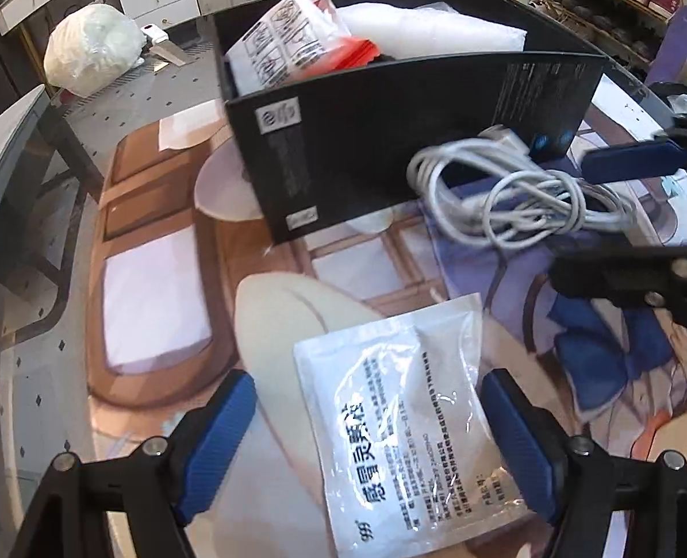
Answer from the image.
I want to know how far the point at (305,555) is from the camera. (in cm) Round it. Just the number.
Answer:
9
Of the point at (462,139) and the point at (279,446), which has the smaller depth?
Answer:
point at (279,446)
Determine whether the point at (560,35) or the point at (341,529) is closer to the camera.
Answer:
point at (341,529)
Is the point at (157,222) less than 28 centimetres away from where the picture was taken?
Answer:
Yes
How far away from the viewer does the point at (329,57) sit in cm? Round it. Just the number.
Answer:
11
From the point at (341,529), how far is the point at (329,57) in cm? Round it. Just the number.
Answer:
16
